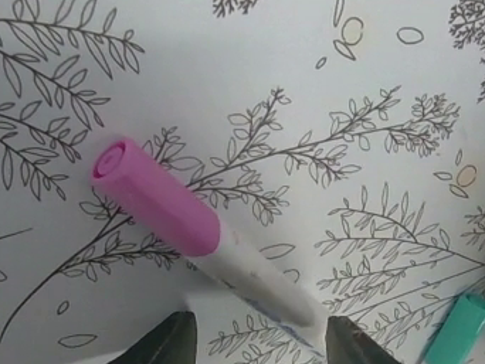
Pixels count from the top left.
the pink-capped pen seen at (128, 176) side-to-side offset = left by 2.6 cm
the pink-capped pen seen at (128, 176) camera range = 11.2 cm
